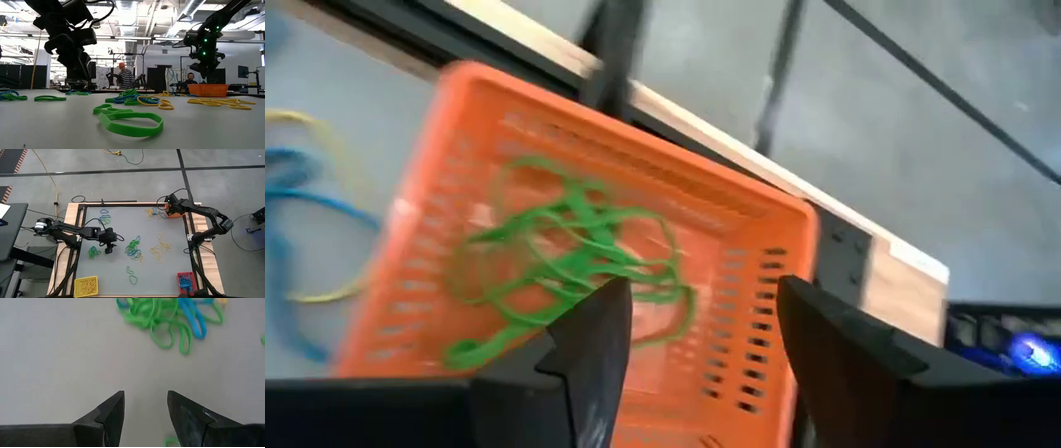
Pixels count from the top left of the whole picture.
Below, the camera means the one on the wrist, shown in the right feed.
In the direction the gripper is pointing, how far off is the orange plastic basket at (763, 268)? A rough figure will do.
8 centimetres.
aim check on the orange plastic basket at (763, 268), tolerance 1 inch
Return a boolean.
False
